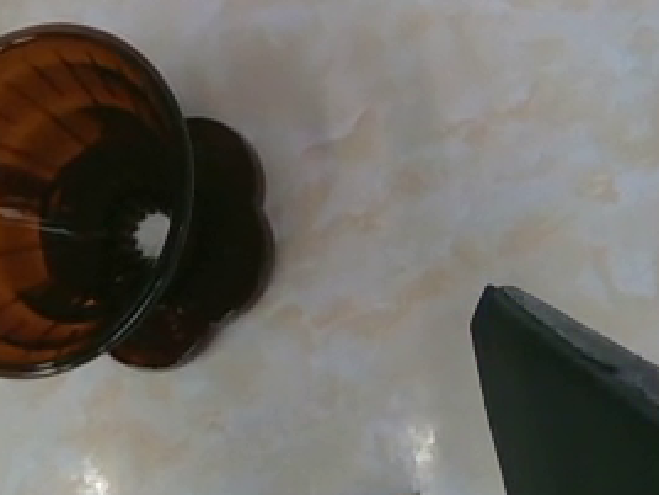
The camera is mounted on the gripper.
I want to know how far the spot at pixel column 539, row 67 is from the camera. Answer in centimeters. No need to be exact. 32 centimeters
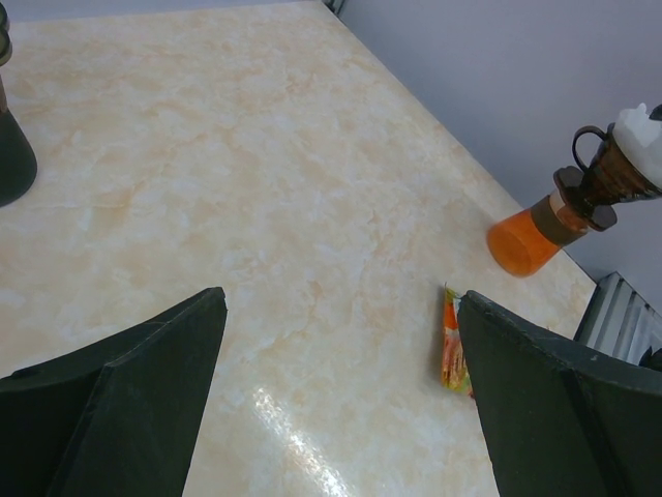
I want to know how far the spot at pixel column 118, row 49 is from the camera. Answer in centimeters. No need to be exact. 47 centimeters
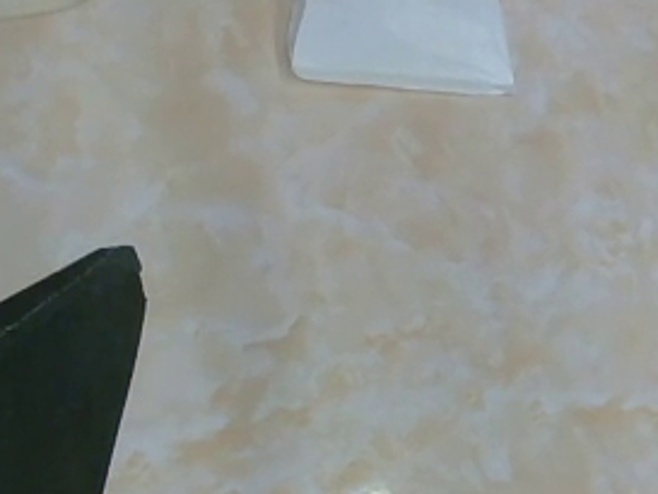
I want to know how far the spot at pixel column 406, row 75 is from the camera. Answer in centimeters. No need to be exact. 43 centimeters
